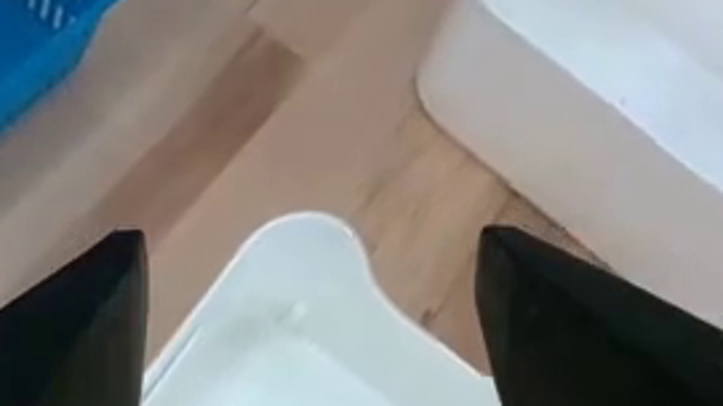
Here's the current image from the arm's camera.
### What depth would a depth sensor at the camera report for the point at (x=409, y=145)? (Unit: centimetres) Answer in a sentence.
That's 37.0 centimetres.

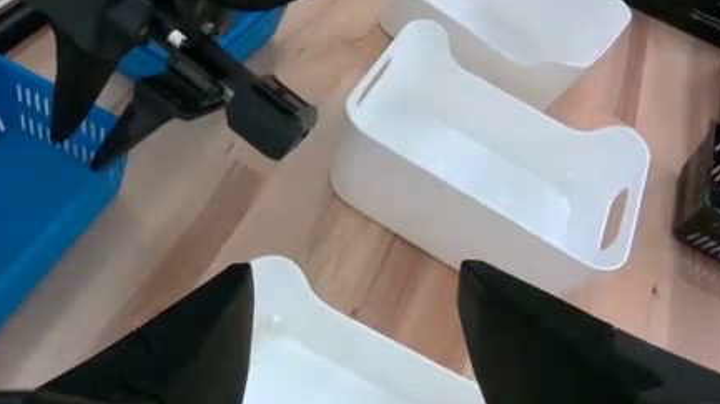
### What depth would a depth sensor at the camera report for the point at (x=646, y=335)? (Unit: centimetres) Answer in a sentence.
That's 41.1 centimetres.

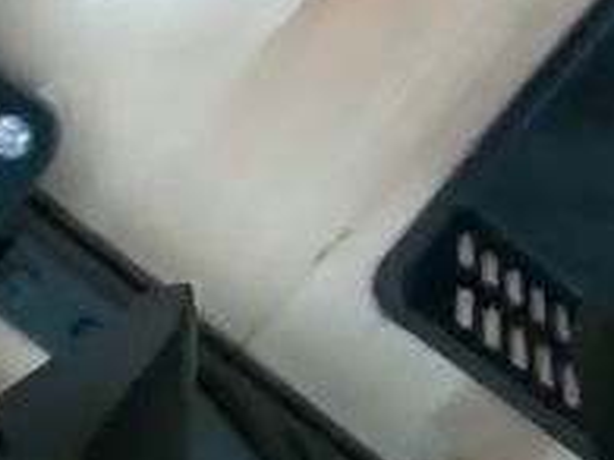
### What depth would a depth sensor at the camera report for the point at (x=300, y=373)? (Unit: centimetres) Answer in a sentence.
That's 25.8 centimetres.

